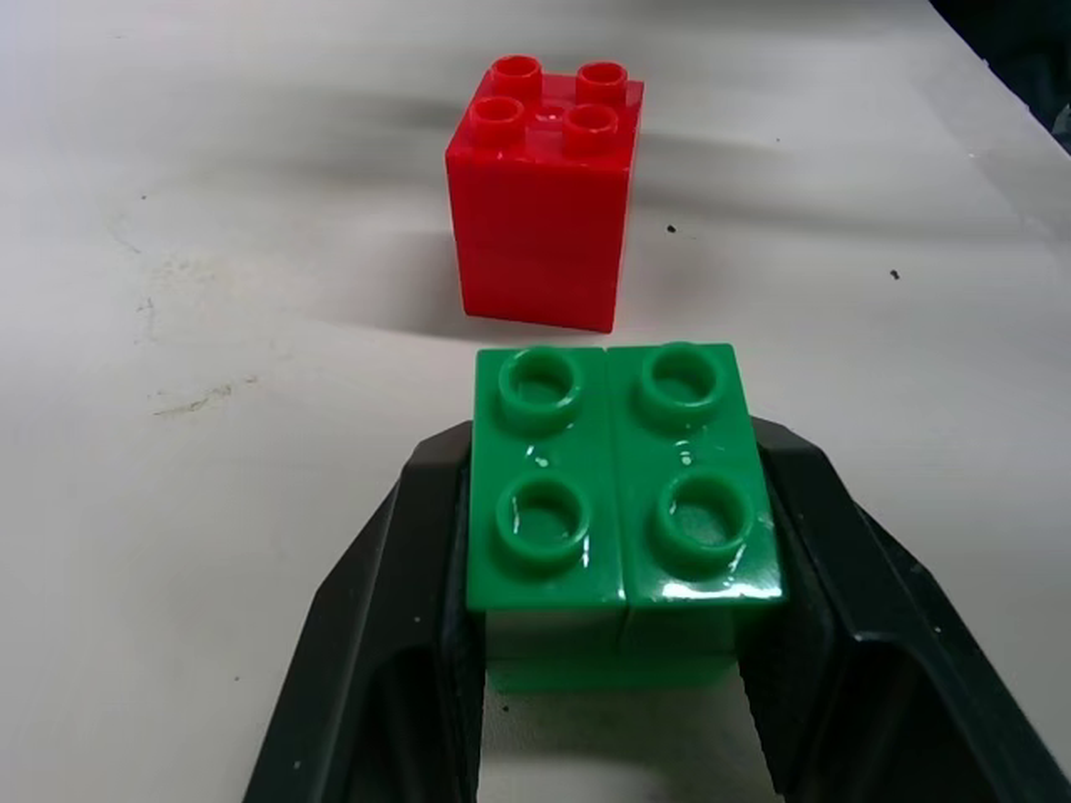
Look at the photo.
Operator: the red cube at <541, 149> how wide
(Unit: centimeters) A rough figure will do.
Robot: Best guess: 3 cm.
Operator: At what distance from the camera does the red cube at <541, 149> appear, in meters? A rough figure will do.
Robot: 0.11 m from the camera.
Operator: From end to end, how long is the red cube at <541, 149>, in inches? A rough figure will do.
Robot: About 2 in, I think.
